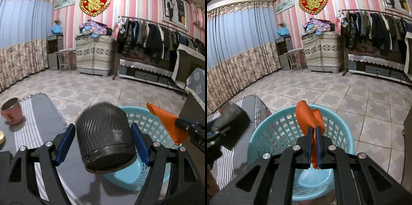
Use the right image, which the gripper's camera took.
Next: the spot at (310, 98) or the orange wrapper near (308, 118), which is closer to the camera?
It's the orange wrapper near (308, 118).
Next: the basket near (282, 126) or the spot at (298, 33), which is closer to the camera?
It's the basket near (282, 126).
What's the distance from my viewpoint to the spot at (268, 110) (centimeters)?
57.8 cm.
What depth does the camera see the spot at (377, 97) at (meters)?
It's about 1.042 m away.
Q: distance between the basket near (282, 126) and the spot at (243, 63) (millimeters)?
Around 2609 mm.
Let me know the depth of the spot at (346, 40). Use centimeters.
That's 153.7 cm.
